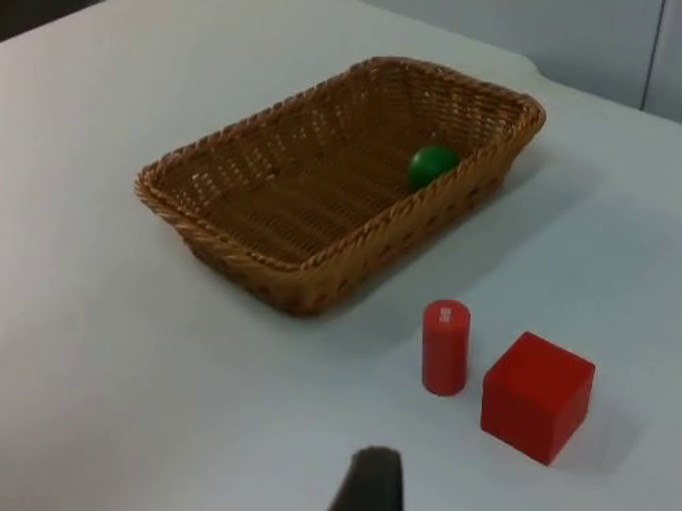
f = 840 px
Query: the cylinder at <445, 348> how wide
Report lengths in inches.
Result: 1.1in
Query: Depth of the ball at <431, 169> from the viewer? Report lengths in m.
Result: 0.651m
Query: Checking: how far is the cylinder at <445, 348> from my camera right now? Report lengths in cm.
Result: 51.0cm
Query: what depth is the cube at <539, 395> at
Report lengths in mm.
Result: 474mm
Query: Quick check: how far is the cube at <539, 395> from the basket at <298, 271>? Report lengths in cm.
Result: 17.0cm
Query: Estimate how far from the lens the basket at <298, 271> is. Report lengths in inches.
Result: 21.0in
